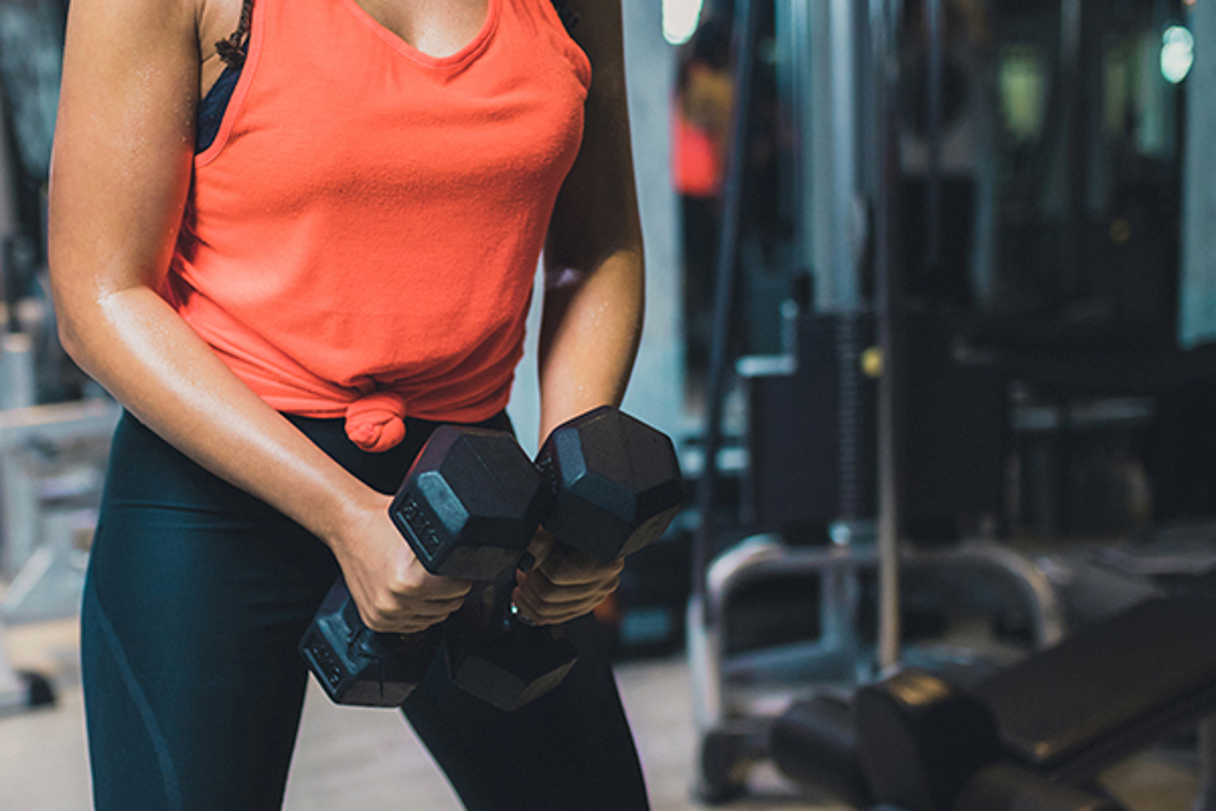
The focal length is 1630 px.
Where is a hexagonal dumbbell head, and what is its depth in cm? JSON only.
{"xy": [471, 503], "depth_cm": 105.0}
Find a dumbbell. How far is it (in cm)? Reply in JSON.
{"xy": [584, 515], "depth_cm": 110.8}
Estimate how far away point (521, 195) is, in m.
1.231
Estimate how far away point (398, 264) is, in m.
1.196
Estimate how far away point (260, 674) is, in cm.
119.7
